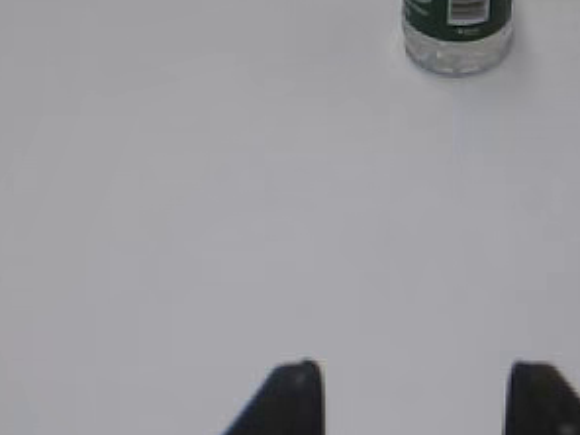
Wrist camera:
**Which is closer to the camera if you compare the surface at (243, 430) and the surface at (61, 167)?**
the surface at (243, 430)

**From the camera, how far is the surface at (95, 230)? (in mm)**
approx. 446 mm

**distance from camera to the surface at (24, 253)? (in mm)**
approx. 440 mm

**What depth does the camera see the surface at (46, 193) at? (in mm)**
approx. 463 mm

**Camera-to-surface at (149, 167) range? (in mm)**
approx. 470 mm

